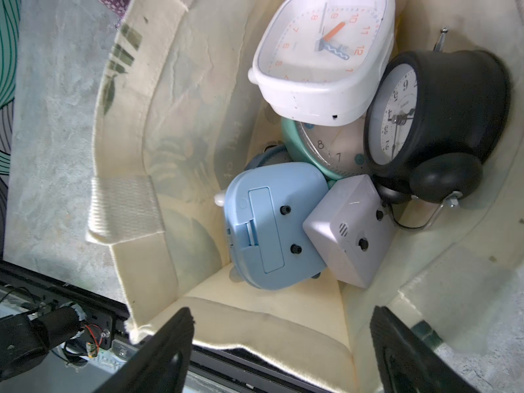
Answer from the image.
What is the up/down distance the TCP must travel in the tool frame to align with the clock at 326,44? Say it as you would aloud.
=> Eleven centimetres up
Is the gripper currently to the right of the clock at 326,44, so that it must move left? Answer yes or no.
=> No
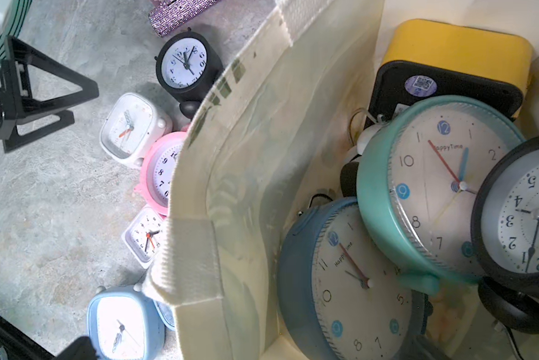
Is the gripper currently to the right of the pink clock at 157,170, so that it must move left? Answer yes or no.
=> Yes
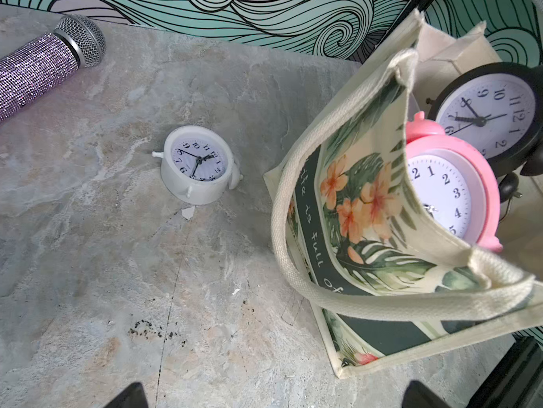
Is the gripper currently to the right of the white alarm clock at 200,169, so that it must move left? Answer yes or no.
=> Yes
